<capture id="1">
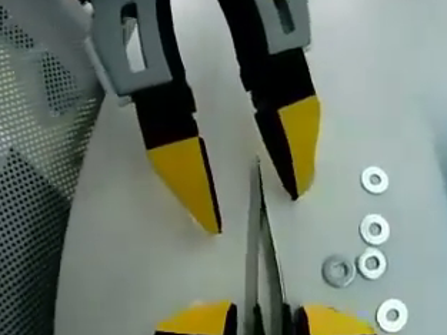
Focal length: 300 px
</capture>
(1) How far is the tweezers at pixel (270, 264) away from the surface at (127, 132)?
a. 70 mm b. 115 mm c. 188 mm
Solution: b. 115 mm
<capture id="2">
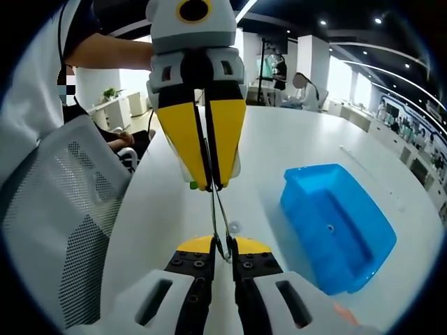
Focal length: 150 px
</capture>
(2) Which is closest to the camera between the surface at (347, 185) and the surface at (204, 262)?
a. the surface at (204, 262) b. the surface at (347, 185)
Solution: a. the surface at (204, 262)
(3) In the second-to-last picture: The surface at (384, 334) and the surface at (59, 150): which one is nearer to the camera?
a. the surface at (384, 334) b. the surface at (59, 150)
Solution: a. the surface at (384, 334)
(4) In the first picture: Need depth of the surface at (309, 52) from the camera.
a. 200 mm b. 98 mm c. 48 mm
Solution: a. 200 mm
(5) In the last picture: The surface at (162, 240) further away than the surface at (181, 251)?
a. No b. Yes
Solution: b. Yes
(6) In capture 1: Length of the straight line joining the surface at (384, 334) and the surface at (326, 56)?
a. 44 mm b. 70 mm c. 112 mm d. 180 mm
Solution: d. 180 mm
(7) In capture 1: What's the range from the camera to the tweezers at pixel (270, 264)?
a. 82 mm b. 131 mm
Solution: b. 131 mm
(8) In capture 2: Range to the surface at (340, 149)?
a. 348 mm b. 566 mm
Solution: a. 348 mm
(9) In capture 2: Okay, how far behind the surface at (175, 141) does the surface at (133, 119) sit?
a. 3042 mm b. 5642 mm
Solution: a. 3042 mm
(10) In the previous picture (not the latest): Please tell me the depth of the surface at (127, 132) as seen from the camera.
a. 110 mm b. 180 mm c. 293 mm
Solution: b. 180 mm
